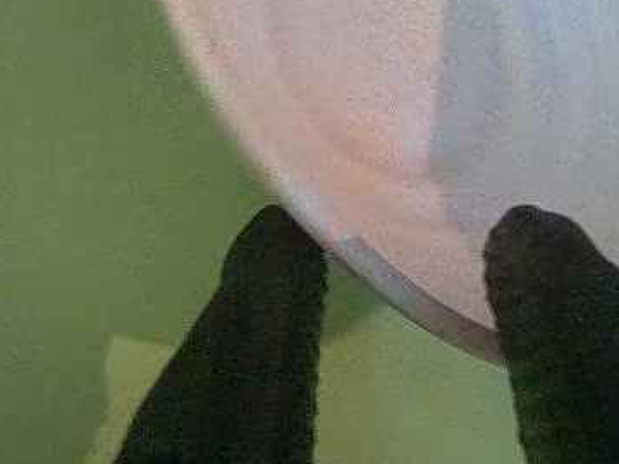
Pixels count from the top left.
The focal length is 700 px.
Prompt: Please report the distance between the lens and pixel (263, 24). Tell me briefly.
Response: About 13.1 cm.

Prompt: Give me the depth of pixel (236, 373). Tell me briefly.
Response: Estimated at 7.0 cm.

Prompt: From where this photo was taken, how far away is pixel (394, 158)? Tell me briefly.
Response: 14.3 cm from the camera.

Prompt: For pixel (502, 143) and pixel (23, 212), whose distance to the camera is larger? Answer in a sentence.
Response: I think pixel (502, 143).

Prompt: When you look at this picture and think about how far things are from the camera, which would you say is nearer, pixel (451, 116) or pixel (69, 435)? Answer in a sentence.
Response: Pixel (69, 435) is closer.

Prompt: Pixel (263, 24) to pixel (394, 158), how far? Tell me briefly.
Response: roughly 3.7 cm

